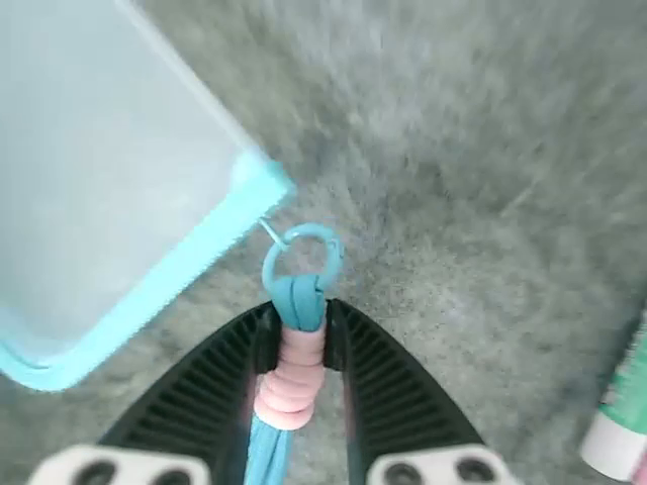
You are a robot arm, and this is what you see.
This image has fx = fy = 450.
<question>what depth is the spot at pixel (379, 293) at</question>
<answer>Approximately 18.6 centimeters.</answer>
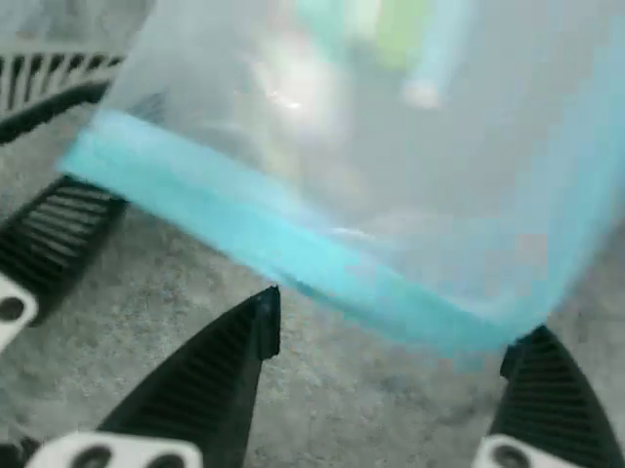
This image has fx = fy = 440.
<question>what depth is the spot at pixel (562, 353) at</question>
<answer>Approximately 9.6 centimeters.</answer>
